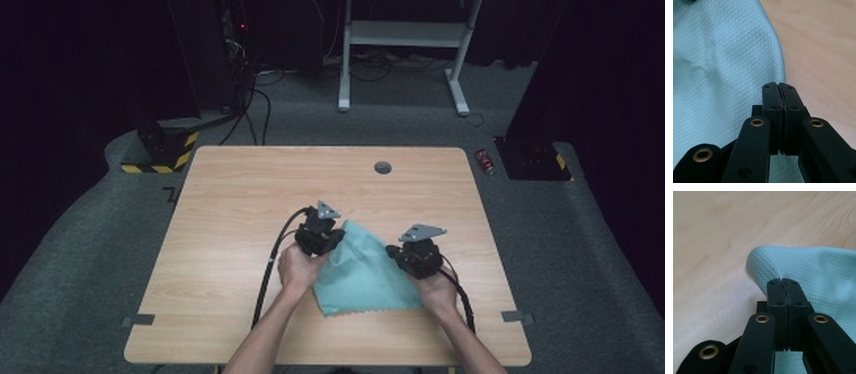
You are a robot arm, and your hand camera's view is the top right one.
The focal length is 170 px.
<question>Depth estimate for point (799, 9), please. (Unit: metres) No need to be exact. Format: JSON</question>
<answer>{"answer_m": 0.23}</answer>
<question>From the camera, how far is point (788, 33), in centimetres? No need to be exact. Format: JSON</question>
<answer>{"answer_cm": 21}</answer>
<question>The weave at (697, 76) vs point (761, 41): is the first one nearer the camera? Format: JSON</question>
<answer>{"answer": false}</answer>
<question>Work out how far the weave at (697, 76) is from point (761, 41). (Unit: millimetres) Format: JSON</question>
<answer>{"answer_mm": 71}</answer>
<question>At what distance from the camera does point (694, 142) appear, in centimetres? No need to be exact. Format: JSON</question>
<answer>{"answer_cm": 12}</answer>
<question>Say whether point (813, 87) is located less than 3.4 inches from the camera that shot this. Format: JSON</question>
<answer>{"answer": false}</answer>
